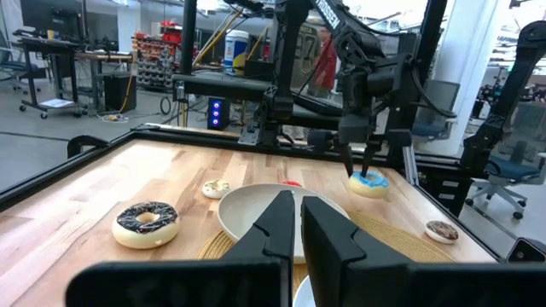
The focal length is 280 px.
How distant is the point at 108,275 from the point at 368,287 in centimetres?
4.0

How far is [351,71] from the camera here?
1.508 feet

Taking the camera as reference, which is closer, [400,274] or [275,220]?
[400,274]

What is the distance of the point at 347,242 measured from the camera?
0.07 m

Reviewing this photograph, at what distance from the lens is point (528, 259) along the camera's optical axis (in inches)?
15.46

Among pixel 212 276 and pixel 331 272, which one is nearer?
pixel 212 276

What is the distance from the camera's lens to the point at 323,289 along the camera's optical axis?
0.239 feet

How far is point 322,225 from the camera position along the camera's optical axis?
0.252ft

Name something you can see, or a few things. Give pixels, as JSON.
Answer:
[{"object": "chocolate donut", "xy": [147, 219]}]

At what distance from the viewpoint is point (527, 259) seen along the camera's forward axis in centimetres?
39.4

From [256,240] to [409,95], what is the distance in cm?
45.0

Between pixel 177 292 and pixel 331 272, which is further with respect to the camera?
pixel 331 272

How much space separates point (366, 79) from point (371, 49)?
51 mm

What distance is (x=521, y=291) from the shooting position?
0.04 meters

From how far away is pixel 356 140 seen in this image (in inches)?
19.13

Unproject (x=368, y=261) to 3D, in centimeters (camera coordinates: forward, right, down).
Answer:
(5.8, 2.0, 2.2)

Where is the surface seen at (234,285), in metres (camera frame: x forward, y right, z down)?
(0.035, -0.005, 0.016)

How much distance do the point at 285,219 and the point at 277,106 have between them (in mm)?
619
